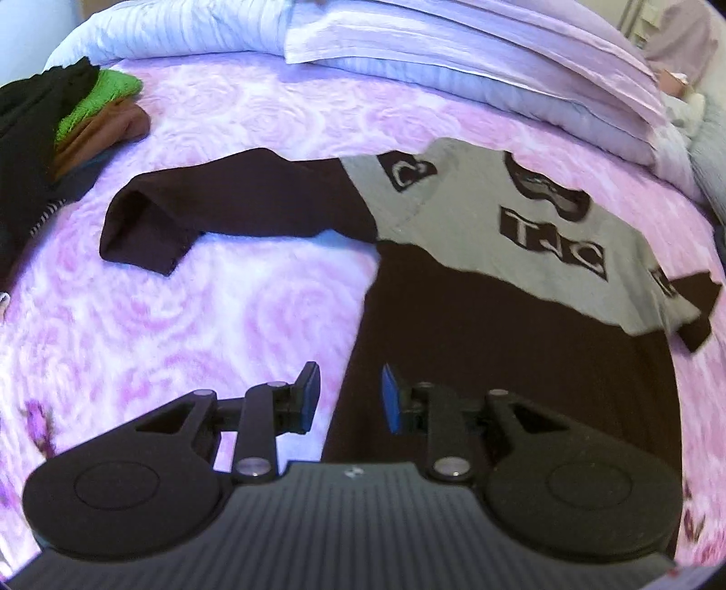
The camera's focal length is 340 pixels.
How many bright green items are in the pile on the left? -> Just one
What's the distance from my viewpoint to the point at 585,121 (cm)? -> 46.6cm
So how far away from us is the dark brown long-sleeved shirt @ 499,363 in this picture (cm)? -> 23.7cm
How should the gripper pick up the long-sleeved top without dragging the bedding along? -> Pinch only the top's fabric and lift it gently straight up before moving it.
is the pink bed cover @ 182,318 behind the grey printed chest panel @ 499,227 depth-wise -> Nope
Pick the farther one: the point at 428,325 or the point at 133,164. -> The point at 133,164
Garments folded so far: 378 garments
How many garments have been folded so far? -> So far, 378 garments have been folded.
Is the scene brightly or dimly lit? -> Brightly lit
